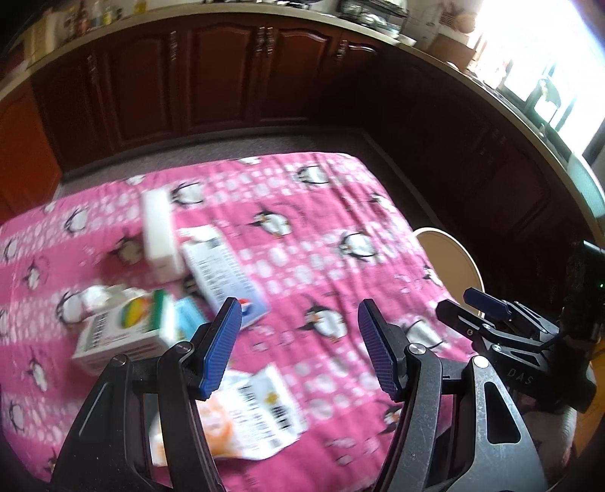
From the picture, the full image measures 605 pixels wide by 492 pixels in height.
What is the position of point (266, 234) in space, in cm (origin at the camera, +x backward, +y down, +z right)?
(-28.3, -1.7, -4.1)

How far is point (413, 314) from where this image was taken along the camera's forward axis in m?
0.253

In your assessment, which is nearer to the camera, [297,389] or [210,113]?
[297,389]

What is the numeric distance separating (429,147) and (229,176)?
1.178 meters

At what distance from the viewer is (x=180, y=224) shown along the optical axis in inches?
10.37

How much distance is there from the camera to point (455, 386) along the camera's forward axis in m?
0.060

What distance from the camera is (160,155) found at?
1.036m

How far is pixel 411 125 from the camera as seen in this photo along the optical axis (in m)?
1.104

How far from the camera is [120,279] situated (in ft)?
0.686

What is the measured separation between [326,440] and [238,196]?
303 mm

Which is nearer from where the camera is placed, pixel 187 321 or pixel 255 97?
pixel 187 321

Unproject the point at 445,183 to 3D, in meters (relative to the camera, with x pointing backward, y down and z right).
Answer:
(-1.028, -0.341, 0.774)

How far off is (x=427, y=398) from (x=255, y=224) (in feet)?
0.865

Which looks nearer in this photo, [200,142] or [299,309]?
[299,309]

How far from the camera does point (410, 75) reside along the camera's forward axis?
0.940 meters

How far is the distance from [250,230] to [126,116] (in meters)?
1.102

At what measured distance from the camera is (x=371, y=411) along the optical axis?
0.175 metres

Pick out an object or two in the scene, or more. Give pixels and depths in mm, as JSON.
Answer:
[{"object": "green-and-white carton", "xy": [121, 333], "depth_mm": 124}, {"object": "white-and-blue box", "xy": [223, 276], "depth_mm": 223}, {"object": "orange-and-white wrapper", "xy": [246, 416], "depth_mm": 154}, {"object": "pink penguin tablecloth", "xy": [321, 235], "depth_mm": 299}, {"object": "light blue packet", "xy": [185, 322], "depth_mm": 179}, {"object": "white block", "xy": [159, 231], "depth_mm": 191}]
